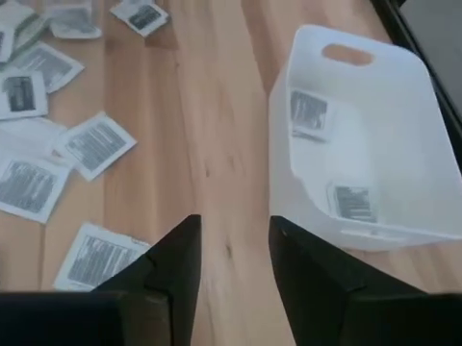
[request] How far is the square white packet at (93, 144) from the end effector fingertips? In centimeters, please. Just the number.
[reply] 21.1
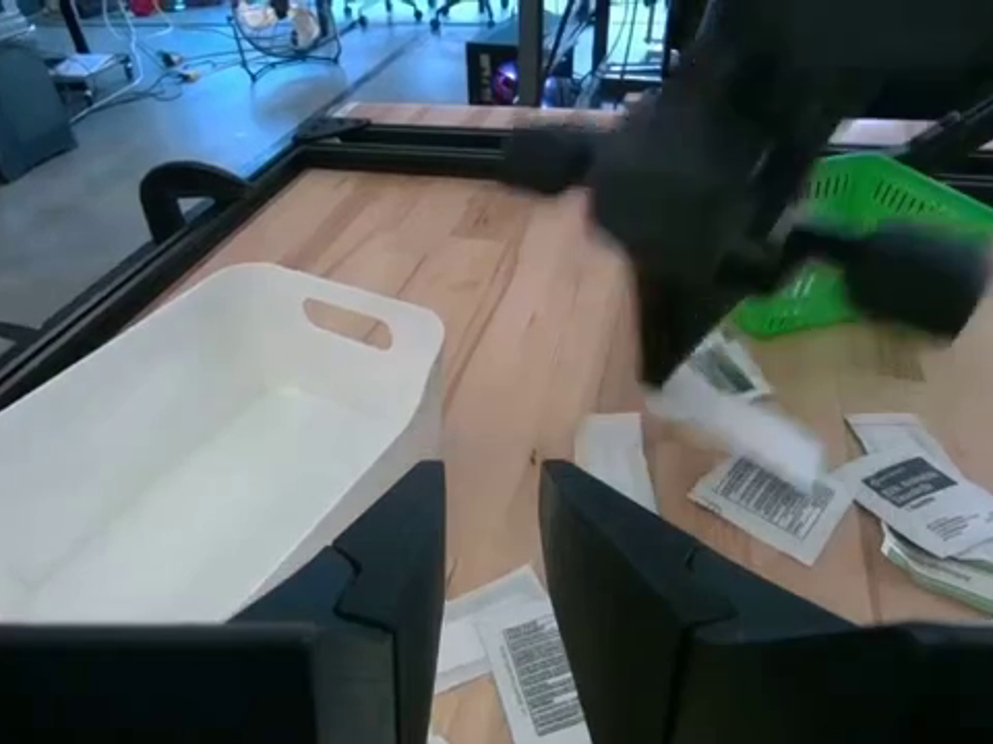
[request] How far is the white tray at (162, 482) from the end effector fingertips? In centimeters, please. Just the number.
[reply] 28.4
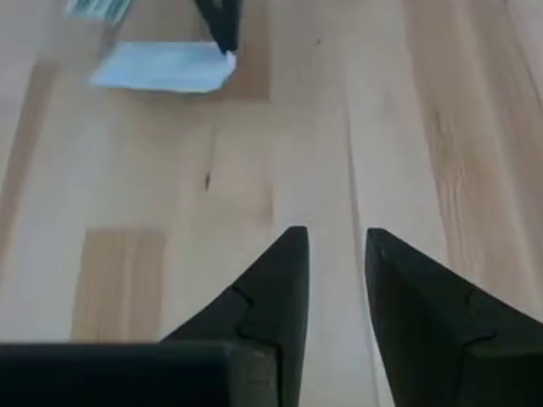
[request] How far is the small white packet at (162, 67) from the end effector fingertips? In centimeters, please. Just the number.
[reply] 18.9
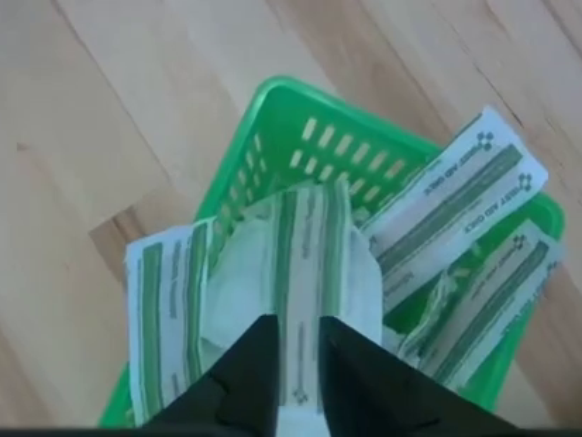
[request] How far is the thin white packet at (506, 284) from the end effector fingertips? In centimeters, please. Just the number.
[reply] 8.0
